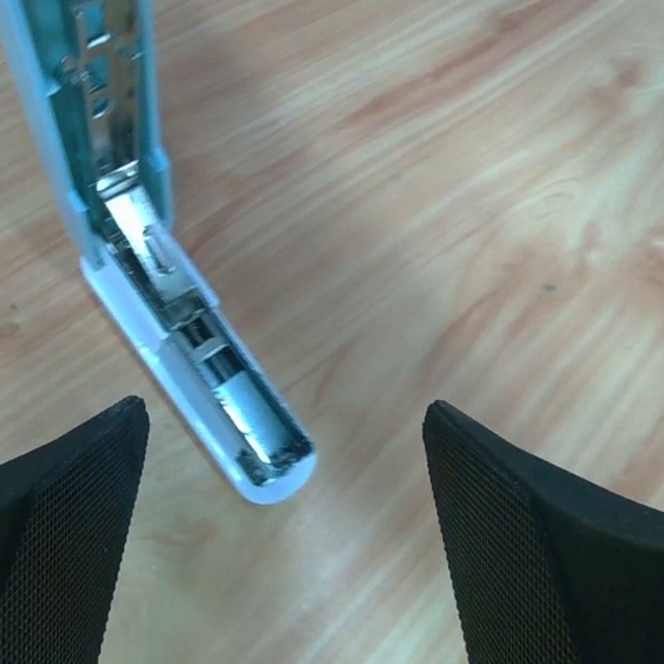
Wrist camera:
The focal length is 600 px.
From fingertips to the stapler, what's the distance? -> Around 3.7 inches.
